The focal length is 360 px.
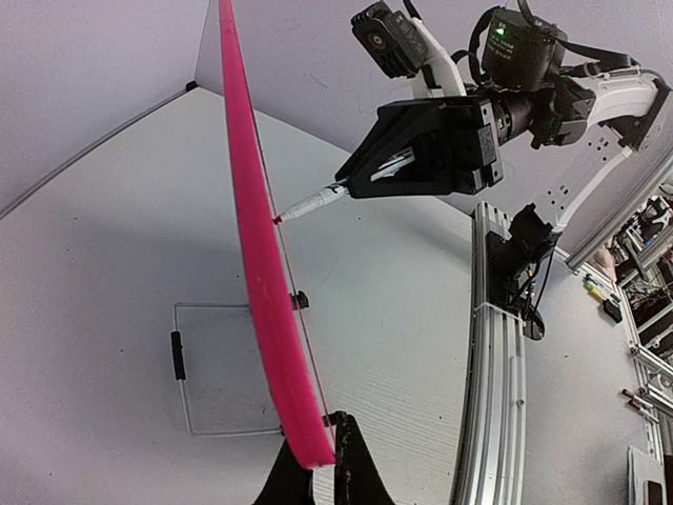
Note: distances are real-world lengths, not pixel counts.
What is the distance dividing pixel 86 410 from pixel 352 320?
0.35 metres

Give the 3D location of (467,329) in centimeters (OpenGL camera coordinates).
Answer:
(22.4, -13.4, -53.4)

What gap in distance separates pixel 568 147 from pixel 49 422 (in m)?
0.96

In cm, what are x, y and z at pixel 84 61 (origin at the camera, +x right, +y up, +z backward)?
(-39.1, 29.7, -43.2)

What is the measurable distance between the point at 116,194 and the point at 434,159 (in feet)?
1.52

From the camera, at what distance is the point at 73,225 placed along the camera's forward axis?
1.360 ft

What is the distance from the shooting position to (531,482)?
0.37 m

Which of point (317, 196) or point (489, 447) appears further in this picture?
point (489, 447)

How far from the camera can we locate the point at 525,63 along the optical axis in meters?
0.23

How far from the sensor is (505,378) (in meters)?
0.48

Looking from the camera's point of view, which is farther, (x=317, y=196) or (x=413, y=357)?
(x=413, y=357)

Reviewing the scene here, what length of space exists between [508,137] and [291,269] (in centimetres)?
33.2

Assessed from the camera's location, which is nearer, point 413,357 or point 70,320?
point 70,320

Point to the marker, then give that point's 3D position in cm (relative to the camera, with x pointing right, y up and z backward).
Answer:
[315,200], at (-0.7, 2.8, -22.0)

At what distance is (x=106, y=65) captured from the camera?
48.4cm

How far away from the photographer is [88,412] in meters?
0.28

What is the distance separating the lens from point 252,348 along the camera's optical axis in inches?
15.77

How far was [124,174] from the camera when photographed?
0.51m
